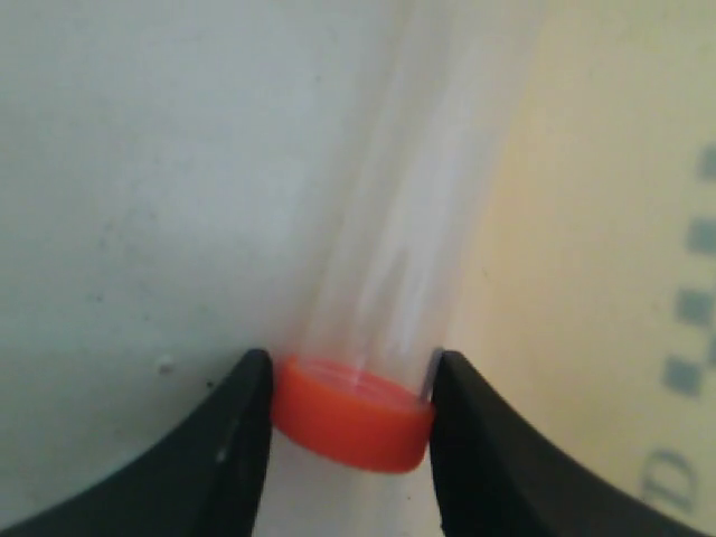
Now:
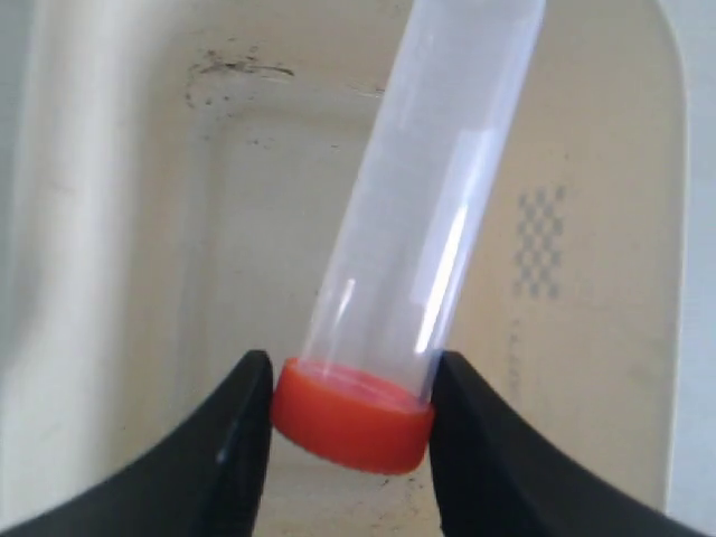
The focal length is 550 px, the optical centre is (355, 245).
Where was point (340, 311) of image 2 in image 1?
moved
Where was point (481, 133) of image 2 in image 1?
moved
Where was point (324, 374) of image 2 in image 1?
moved
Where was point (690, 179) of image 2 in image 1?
out of view
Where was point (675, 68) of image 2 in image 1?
out of view
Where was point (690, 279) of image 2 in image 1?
out of view
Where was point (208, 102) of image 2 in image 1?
out of view
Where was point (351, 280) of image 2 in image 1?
moved
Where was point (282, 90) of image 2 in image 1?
out of view
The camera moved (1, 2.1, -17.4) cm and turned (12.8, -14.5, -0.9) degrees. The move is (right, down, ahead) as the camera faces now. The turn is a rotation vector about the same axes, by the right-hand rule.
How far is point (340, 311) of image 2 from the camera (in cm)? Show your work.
In image 1: it moved, so can't triangulate
Depth ≈ 10.6 cm
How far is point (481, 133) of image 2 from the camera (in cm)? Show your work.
In image 1: it moved, so can't triangulate
Depth ≈ 10.8 cm
